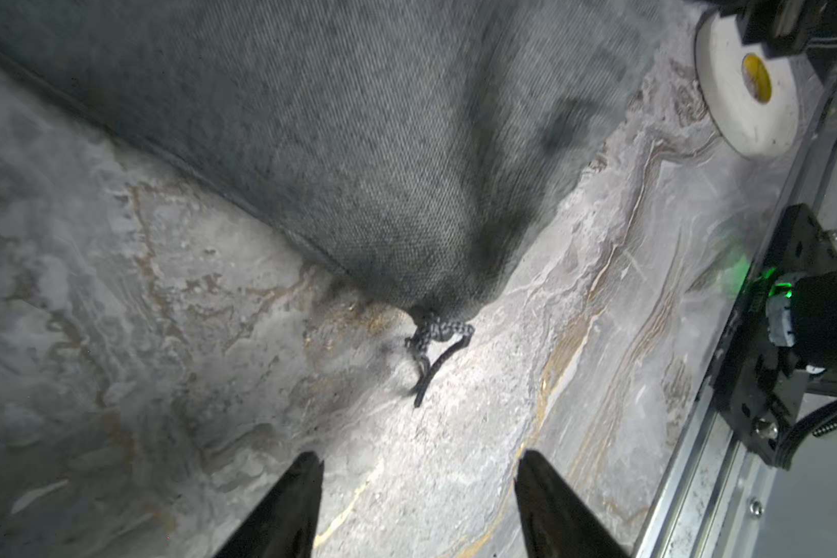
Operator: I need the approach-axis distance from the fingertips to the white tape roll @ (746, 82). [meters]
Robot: around 0.259m
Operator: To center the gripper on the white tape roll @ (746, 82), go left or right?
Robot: right
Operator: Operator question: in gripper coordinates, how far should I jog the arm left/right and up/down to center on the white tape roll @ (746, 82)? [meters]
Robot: 0.267m to the right and 0.096m up
